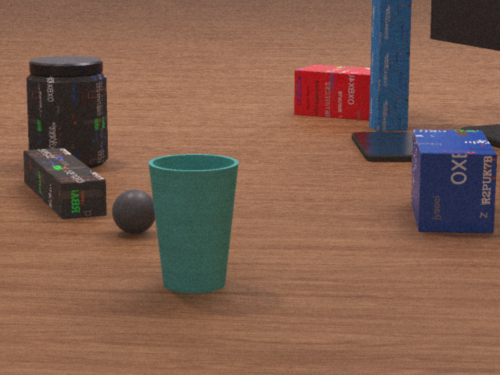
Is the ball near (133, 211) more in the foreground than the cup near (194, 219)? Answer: No
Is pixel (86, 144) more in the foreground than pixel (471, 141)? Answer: No
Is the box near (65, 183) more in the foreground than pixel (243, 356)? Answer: No
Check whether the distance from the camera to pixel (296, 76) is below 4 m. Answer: Yes
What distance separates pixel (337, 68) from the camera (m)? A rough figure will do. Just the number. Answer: 1.8
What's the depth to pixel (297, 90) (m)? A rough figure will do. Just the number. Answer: 1.8
